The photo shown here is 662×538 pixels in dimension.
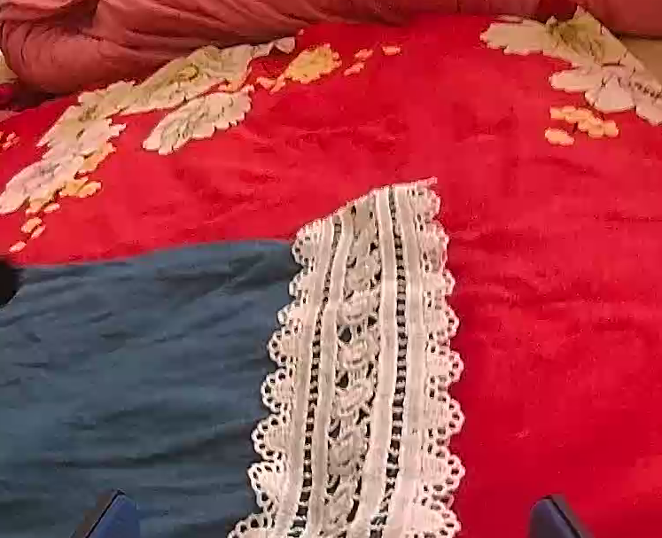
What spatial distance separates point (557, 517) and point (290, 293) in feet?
0.51

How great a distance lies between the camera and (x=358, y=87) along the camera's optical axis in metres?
0.45

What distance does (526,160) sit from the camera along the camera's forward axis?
27.7cm

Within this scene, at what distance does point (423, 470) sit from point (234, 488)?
0.06 m

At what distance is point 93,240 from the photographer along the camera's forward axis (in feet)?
1.18

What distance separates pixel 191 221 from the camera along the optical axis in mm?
345

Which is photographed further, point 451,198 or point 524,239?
point 451,198

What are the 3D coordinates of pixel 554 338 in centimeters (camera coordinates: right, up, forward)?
(7.7, -2.2, 17.6)

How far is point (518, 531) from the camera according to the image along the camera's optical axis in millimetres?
126

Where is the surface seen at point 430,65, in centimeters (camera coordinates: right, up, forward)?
(8.4, 17.8, 44.3)

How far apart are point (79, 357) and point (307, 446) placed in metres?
0.14

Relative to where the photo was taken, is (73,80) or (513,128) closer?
(513,128)

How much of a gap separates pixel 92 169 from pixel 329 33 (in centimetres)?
29.1

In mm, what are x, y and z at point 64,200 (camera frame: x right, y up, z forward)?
(-233, 67, 438)

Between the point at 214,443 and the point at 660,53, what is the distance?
0.50m

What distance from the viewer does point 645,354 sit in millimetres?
160

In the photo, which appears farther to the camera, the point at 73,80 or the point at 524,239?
the point at 73,80

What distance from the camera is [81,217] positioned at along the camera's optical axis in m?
0.40

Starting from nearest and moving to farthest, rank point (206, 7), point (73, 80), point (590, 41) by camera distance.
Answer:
point (590, 41) < point (206, 7) < point (73, 80)

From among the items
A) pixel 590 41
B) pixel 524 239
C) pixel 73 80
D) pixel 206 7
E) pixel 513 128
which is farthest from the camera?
pixel 73 80

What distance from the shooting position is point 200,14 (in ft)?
2.12

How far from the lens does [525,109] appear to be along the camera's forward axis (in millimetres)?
328

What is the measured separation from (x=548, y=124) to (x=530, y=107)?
0.03 meters
